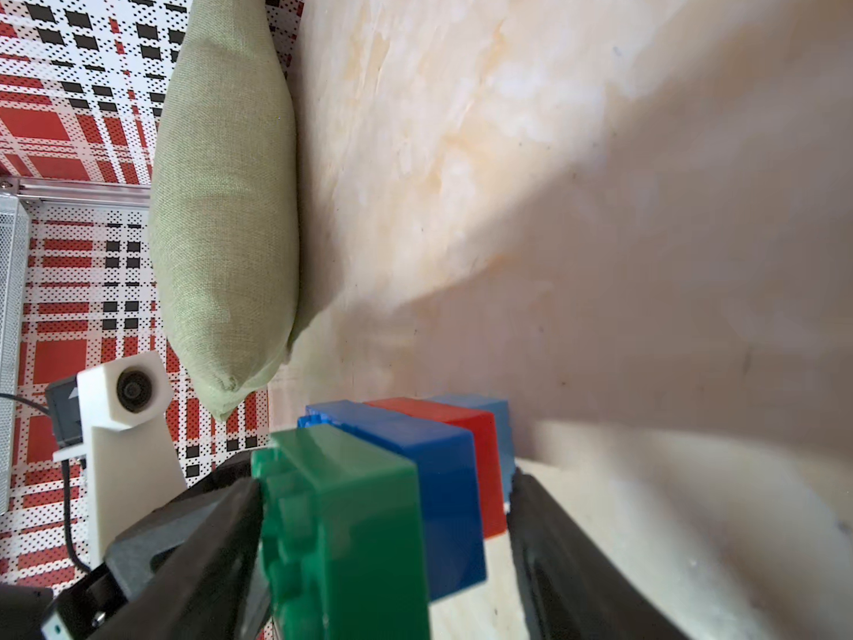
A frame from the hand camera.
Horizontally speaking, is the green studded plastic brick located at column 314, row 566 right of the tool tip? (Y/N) N
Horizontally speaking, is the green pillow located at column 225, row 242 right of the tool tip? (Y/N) N
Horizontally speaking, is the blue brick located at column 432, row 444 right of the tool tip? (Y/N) Y
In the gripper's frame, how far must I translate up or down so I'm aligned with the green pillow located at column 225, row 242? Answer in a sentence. In the gripper's frame, the vertical correction needed to align with the green pillow located at column 225, row 242 is 1.0in down.
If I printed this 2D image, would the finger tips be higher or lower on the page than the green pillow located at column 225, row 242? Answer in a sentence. The finger tips are lower in the 2D image.
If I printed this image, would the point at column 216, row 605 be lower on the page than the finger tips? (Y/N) Y.
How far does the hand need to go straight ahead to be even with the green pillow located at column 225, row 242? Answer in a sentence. The forward distance from the fingertips along the tool axis to the green pillow located at column 225, row 242 is 9.5in.
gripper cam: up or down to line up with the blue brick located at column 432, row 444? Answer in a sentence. In this camera frame, the fingers aim at the blue brick located at column 432, row 444 once they move up.
